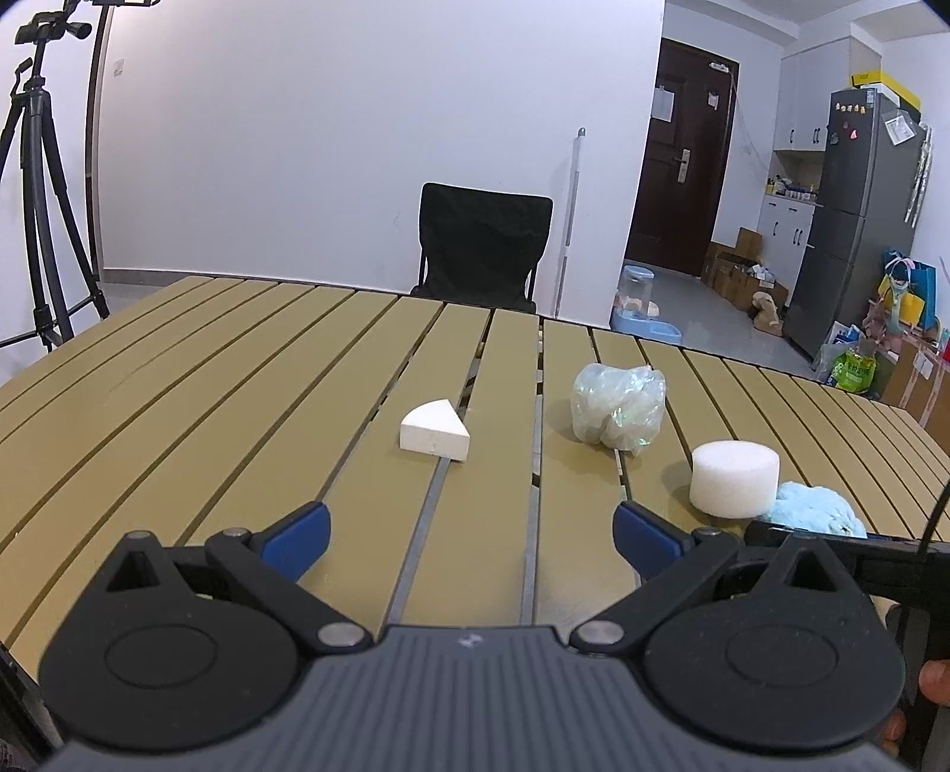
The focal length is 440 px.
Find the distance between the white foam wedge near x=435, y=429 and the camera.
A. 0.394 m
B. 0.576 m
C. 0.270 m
C
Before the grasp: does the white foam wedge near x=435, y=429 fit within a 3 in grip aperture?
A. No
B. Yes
B
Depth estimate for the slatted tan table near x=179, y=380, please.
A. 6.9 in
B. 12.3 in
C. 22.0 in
B
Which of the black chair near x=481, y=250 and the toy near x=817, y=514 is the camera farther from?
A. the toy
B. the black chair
B
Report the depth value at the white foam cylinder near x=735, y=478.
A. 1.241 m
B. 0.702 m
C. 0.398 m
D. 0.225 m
D
